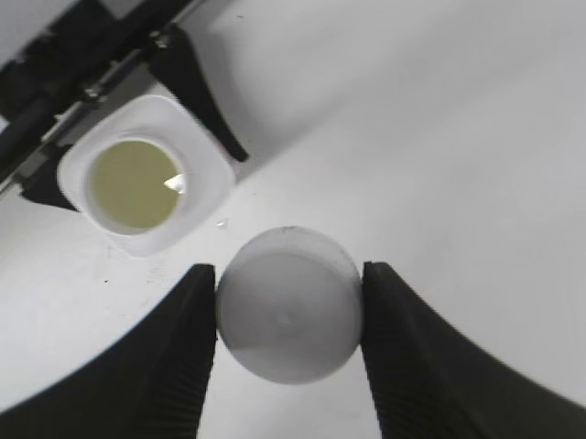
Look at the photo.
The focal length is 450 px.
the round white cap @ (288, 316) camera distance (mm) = 111
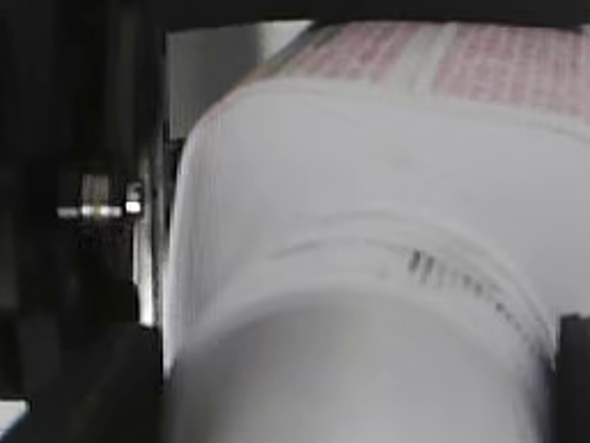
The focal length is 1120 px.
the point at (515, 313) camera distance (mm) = 110
